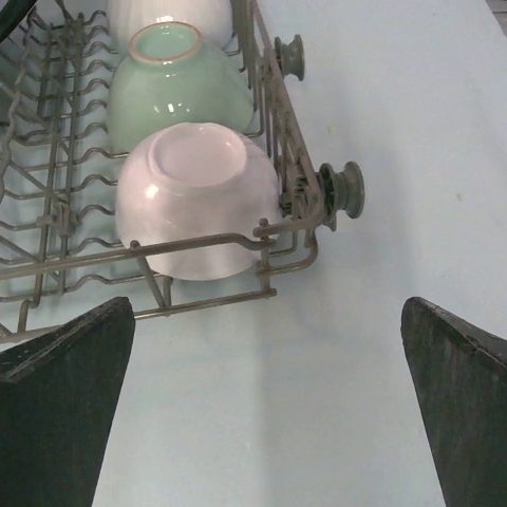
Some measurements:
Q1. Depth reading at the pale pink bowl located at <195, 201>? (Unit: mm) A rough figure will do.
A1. About 257 mm from the camera.

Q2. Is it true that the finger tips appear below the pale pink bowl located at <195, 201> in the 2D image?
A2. Yes.

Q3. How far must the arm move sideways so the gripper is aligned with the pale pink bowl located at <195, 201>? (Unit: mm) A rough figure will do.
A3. It's 39 mm to the left.

